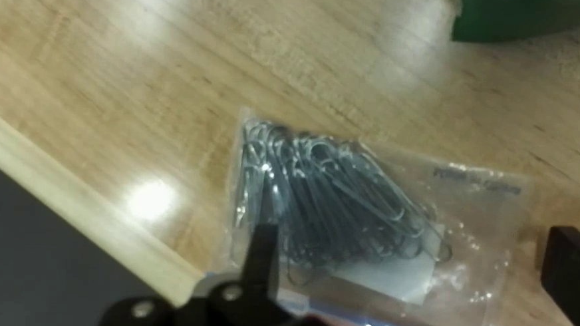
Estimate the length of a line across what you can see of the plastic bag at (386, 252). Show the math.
Real size ≈ 10.4 cm
Edges: (230, 216), (504, 279)
Apparent size = sqrt((504 - 230)^2 + (279 - 216)^2) = 281 px
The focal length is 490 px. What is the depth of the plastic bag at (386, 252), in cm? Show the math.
Distance = focal length * real size / apparent size = 490 * 10.4 / 281 = 18.1 cm
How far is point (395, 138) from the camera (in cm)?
17.3
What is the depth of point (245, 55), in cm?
18.0
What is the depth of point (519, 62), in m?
0.160
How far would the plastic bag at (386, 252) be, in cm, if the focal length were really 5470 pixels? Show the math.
Distance = focal length * real size / apparent size = 5470 * 10.4 / 281 = 202.4 cm
